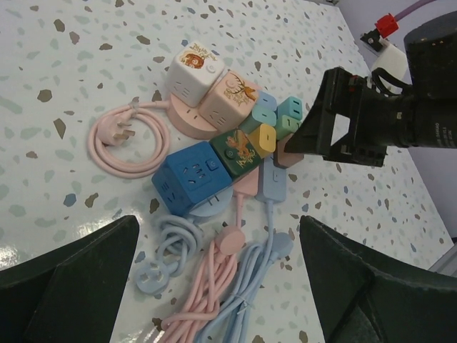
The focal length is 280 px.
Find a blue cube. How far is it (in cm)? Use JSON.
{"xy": [191, 175], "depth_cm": 29.2}
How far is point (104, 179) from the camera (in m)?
0.34
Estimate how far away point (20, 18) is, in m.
0.35
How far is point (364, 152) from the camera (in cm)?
33.5
